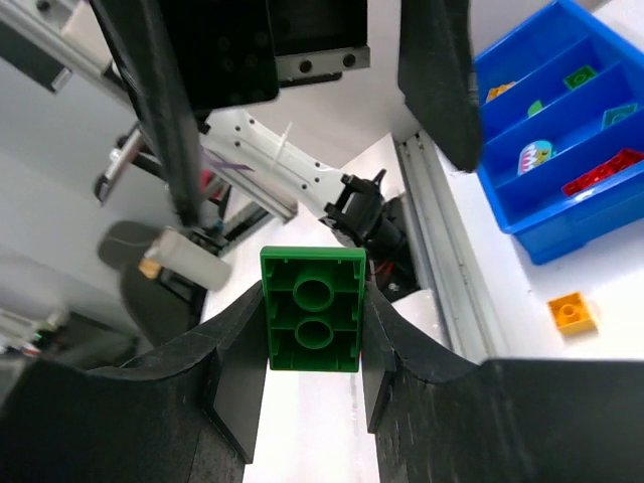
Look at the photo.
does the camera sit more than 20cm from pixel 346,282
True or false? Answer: false
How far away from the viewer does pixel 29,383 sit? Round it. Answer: 3cm
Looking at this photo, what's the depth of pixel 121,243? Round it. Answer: 274cm
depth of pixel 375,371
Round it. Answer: 9cm
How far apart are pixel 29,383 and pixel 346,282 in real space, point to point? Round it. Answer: 10cm
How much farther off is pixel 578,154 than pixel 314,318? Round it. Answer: 31cm
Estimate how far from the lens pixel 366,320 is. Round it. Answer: 11cm
